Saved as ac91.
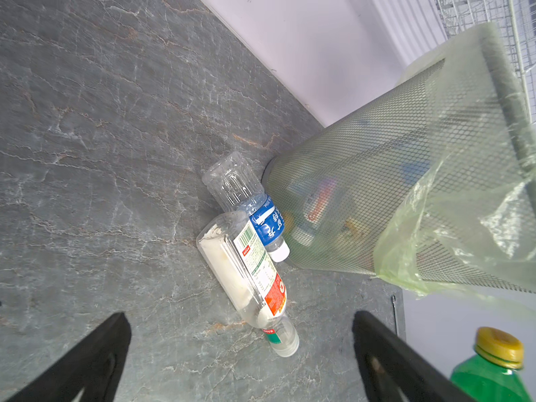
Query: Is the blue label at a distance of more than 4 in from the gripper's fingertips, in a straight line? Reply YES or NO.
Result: YES
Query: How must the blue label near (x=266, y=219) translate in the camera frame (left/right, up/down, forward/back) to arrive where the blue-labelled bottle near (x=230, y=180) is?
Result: 1.9 in left, 1.9 in up, 0.7 in back
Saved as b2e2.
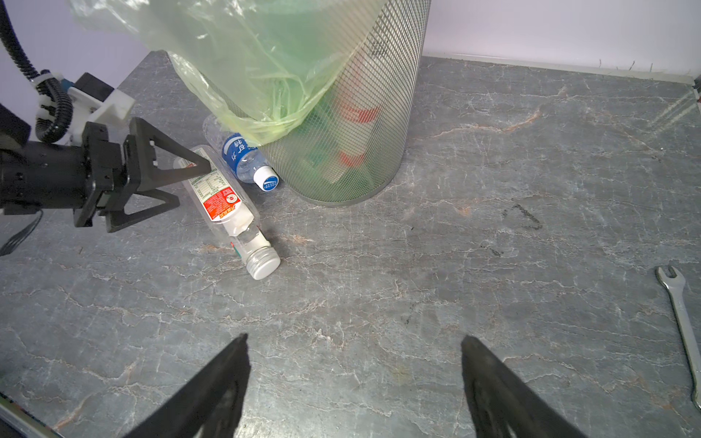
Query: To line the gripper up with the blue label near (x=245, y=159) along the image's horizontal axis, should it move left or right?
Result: left
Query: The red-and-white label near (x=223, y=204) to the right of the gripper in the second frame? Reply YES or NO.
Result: NO
